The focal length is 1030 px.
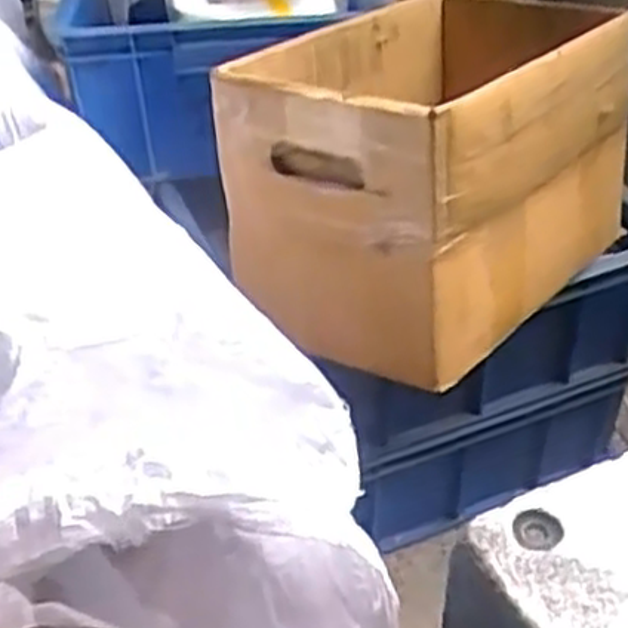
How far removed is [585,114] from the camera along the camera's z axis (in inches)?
29.27

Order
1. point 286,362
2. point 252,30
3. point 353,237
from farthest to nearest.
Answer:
point 252,30
point 353,237
point 286,362

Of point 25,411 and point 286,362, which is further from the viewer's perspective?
point 286,362

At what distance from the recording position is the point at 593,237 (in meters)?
0.842

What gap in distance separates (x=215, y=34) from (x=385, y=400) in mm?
333

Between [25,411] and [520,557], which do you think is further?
[25,411]

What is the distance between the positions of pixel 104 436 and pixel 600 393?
0.548 meters

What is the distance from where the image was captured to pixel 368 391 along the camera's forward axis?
82.8cm

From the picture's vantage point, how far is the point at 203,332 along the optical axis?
56.4 cm

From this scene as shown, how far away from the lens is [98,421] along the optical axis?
55.2cm

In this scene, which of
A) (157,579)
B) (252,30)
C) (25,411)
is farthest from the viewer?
(252,30)

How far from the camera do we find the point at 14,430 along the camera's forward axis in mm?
512

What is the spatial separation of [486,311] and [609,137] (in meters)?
0.214

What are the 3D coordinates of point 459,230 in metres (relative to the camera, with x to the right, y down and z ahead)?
(0.094, -0.054, 0.657)

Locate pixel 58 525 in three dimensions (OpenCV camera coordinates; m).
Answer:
(-0.108, 0.090, 0.453)

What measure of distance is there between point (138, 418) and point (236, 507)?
142mm

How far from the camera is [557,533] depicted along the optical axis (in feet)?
1.482

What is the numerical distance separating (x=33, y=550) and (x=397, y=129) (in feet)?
1.056

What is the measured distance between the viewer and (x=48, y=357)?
0.512 m

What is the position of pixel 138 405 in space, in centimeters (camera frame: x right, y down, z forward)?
(-9.3, 4.8, 56.0)

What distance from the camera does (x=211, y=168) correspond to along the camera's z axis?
929mm

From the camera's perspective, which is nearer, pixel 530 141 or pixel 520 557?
pixel 520 557

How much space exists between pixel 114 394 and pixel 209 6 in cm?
50.5
